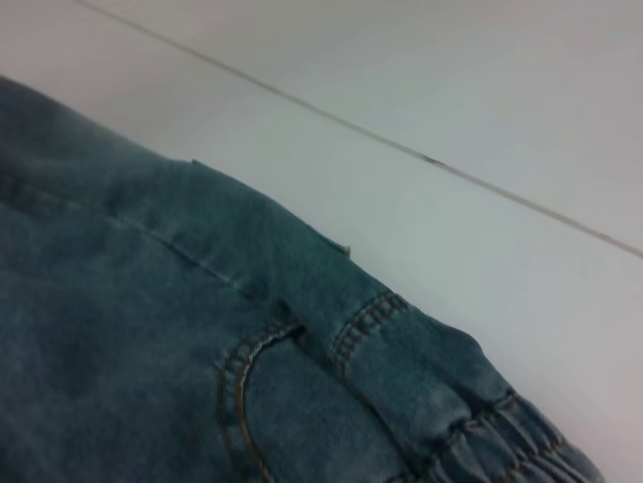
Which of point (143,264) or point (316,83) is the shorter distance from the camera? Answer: point (143,264)
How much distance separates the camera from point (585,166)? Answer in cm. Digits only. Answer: 40.3
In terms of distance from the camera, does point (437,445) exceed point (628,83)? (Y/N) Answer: N
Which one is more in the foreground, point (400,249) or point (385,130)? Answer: point (400,249)
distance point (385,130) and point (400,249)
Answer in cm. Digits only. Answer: 11.5
